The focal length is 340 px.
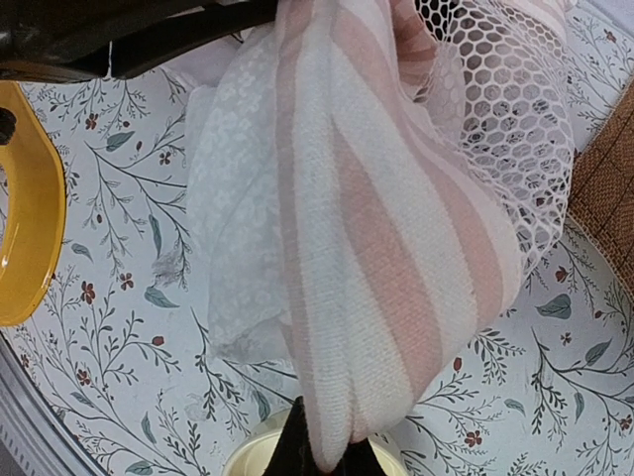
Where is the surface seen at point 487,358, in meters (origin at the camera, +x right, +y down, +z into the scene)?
(0.118, 0.085, 0.206)

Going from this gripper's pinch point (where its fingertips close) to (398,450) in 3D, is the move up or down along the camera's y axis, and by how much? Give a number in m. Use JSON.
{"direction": "down", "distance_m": 0.094}

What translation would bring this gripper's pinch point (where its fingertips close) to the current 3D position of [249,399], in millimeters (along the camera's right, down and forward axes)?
(-50, 62, 123)

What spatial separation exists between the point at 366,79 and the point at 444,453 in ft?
0.802

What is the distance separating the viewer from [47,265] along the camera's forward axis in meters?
0.240

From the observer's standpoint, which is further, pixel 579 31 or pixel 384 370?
pixel 579 31

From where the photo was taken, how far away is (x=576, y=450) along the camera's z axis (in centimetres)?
18.4

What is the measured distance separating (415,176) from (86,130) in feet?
1.070

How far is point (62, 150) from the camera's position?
10.42 inches

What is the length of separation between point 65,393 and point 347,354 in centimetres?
31.6

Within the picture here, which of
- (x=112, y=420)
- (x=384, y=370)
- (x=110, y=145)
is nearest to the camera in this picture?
(x=384, y=370)

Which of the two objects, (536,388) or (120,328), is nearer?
(536,388)

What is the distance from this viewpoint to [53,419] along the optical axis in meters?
0.226

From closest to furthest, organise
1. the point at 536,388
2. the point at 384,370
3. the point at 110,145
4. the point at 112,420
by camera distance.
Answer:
the point at 384,370 < the point at 536,388 < the point at 112,420 < the point at 110,145

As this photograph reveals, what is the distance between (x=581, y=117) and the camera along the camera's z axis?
0.730 ft

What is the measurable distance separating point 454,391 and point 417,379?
173 millimetres

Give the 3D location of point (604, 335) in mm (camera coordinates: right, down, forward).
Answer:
(231, 80, 196)

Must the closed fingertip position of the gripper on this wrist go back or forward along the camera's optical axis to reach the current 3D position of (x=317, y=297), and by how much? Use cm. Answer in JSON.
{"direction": "back", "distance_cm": 3.0}

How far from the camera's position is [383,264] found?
0.215 ft

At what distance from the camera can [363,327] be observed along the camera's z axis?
0.063 meters

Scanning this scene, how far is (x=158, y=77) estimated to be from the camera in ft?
0.865

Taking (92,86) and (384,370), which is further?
(92,86)

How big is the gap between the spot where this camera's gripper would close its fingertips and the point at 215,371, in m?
0.155

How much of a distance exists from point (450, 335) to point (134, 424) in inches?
10.60

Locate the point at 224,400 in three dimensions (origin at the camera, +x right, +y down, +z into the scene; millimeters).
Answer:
(-68, 118, 218)

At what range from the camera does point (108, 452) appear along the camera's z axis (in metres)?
0.218

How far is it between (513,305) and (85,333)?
340 mm
